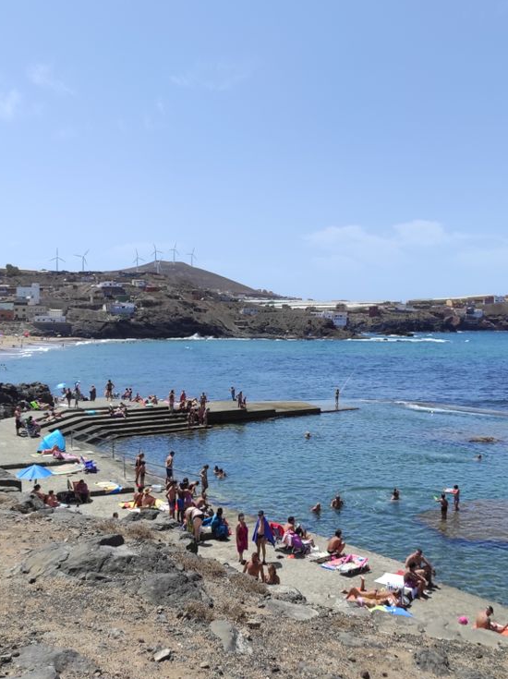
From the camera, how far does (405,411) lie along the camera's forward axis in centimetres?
4814

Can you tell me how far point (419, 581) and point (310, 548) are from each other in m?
3.48

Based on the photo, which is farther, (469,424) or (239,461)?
(469,424)

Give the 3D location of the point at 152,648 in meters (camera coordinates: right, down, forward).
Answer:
(-1.34, 4.13, 8.74)

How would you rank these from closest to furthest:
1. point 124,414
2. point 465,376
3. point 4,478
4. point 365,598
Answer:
1. point 365,598
2. point 4,478
3. point 124,414
4. point 465,376

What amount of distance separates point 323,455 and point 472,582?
50.8ft

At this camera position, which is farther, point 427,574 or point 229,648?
point 427,574

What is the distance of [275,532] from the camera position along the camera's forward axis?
18.4 meters

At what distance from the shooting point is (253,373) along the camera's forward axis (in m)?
78.1

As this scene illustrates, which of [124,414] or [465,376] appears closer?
[124,414]

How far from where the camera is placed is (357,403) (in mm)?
52486

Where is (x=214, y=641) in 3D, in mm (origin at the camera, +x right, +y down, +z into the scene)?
(-555, 4335, 9367)

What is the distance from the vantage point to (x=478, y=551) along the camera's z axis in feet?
62.2

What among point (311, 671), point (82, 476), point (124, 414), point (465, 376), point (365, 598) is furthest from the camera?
point (465, 376)

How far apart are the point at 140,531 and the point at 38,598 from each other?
18.1 ft

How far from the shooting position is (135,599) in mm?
10411

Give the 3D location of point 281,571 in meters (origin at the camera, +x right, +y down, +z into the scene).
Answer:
(0.69, 5.77, 16.18)

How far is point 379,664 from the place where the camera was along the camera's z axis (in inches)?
396

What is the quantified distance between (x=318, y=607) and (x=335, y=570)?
365 centimetres

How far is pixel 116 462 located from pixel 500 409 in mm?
33413

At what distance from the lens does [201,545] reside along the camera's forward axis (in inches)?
691

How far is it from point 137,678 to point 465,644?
685 cm

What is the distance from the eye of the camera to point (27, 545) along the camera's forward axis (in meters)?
13.0
